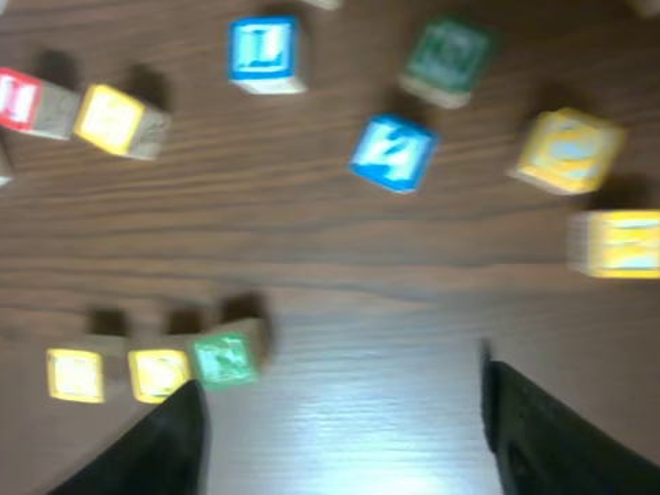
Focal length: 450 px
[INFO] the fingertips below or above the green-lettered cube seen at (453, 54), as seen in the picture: below
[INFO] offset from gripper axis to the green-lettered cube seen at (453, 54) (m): right: 0.054, then up: 0.066
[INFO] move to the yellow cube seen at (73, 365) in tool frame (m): left: 0.151, then down: 0.098, then forward: 0.131
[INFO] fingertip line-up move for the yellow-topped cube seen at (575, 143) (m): right: 0.108, then up: 0.030
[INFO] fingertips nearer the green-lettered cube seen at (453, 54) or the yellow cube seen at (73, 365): green-lettered cube
